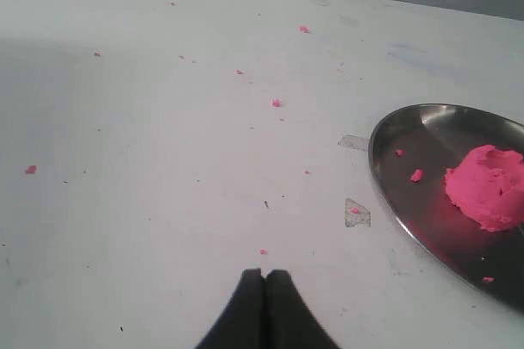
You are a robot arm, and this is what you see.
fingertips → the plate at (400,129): 34.0 cm
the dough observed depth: 33.0 cm
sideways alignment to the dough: right 17.6 cm
